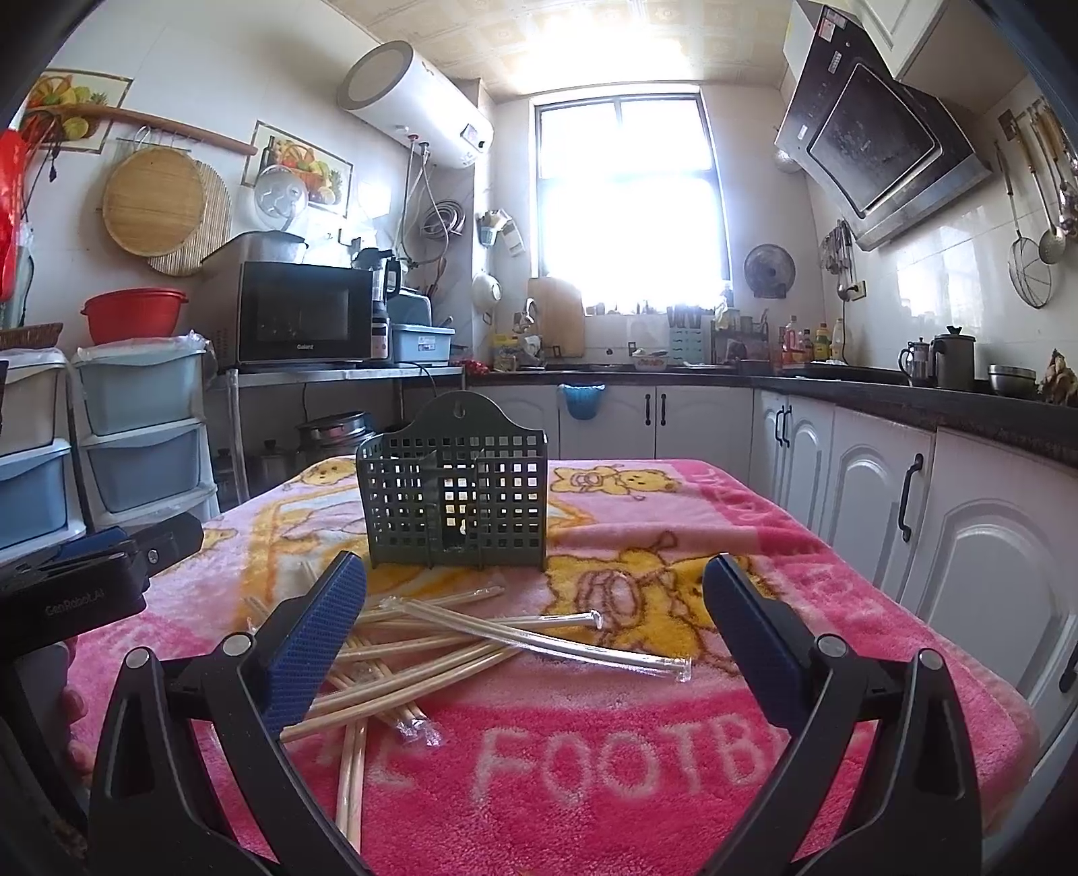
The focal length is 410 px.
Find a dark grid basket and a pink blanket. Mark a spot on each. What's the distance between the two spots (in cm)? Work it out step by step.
Dark grid basket: at (451, 488), depth: about 37.2 cm
Pink blanket: at (563, 767), depth: about 15.3 cm
Gap in the image plane: about 14.6 cm
Depth gap = 37.2 - 15.3 = 21.9 cm
Distance = sqrt(gap in the image plane^2 + depth gap^2) = sqrt(14.6^2 + 21.9^2) = 26.3 cm
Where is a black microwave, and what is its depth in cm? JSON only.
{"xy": [282, 311], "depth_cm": 86.1}
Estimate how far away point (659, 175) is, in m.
2.057
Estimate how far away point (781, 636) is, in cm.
6.8
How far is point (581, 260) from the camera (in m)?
2.280
